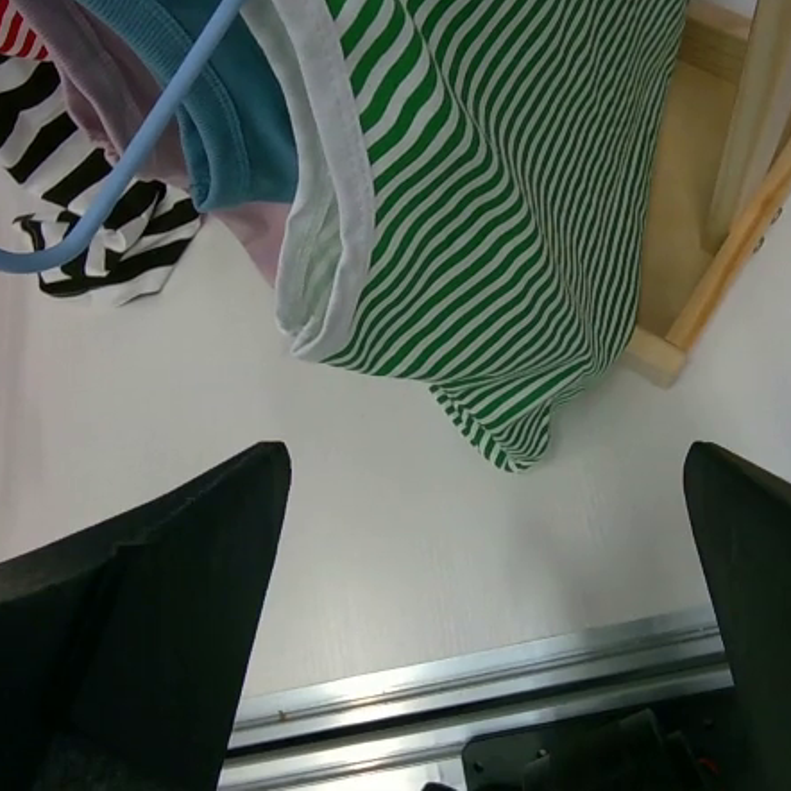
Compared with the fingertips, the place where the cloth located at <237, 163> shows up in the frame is higher.
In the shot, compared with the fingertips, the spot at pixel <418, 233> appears higher.
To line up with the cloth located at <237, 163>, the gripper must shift left.
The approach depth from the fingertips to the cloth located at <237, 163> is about 19.3 centimetres.
